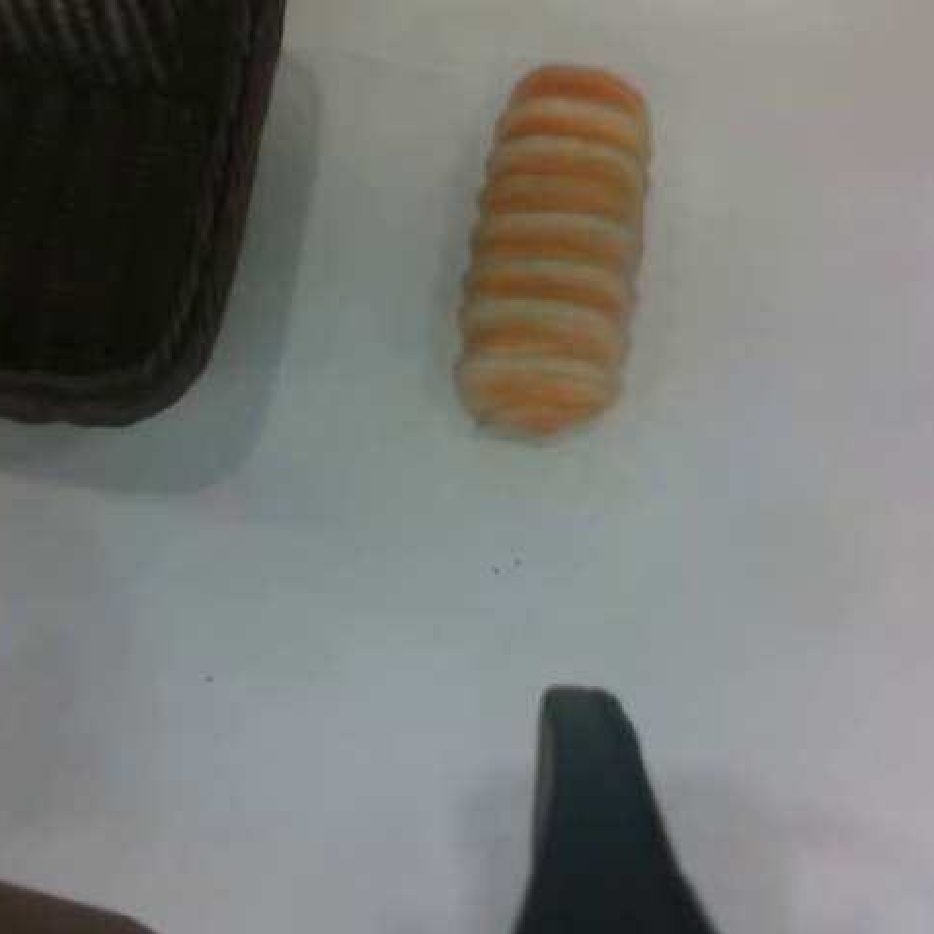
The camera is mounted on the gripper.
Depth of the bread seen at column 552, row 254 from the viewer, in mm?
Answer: 429 millimetres
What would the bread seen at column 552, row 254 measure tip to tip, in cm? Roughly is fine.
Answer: 14 centimetres
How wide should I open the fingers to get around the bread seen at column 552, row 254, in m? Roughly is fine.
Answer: 0.06 metres
